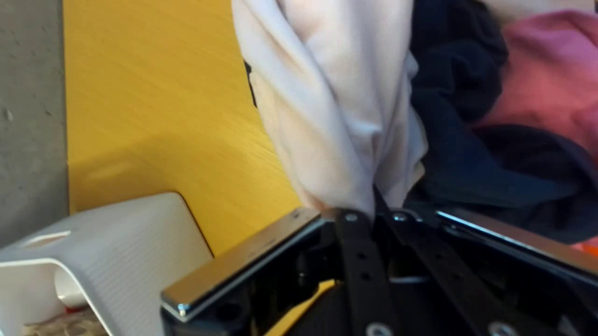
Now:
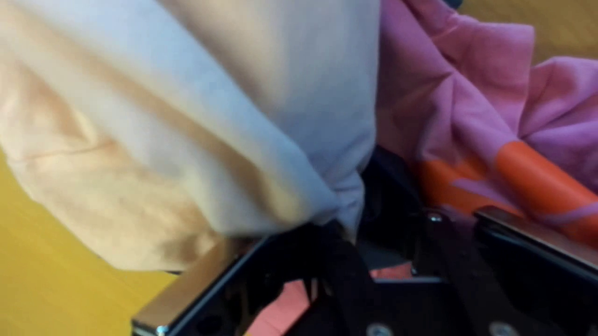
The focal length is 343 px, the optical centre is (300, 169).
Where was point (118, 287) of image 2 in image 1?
hidden
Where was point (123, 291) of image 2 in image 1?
hidden
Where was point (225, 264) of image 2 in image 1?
on the gripper
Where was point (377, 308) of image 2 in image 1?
on the gripper
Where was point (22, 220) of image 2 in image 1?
hidden
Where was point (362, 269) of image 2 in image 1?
on the gripper
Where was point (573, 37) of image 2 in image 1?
out of view
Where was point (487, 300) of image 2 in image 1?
on the gripper
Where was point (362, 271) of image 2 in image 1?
on the gripper
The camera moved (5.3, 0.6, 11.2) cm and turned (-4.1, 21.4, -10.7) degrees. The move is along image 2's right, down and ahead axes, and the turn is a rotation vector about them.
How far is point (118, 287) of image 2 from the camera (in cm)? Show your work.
Match in image 1: hidden, so can't triangulate
Estimated depth ≈ 27.8 cm
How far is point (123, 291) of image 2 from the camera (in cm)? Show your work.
Match in image 1: hidden, so can't triangulate
Estimated depth ≈ 27.9 cm
